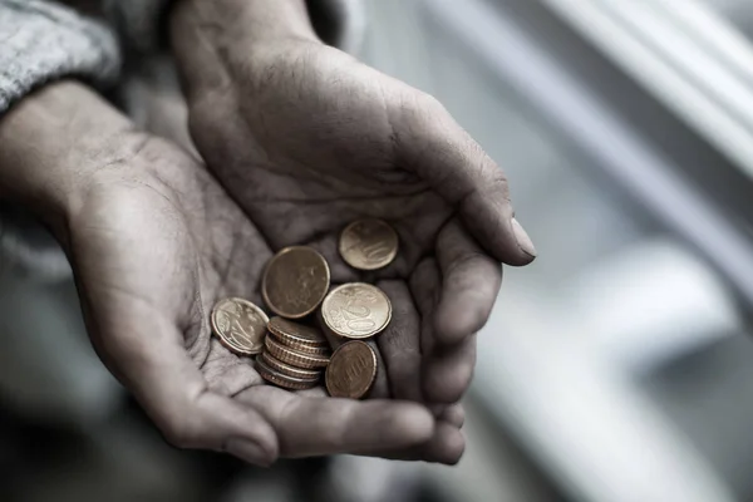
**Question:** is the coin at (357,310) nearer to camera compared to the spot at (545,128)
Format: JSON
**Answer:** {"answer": true}

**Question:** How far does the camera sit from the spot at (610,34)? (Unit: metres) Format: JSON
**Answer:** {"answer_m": 0.469}

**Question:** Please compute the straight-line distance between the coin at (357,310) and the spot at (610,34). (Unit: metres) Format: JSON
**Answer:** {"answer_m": 0.175}

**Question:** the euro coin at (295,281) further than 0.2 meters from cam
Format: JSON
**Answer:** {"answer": true}

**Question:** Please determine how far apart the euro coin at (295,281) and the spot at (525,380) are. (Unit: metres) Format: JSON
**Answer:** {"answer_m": 0.129}

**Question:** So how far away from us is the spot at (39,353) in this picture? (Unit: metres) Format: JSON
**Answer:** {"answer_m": 0.475}

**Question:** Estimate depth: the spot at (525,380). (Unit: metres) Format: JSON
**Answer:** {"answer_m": 0.469}

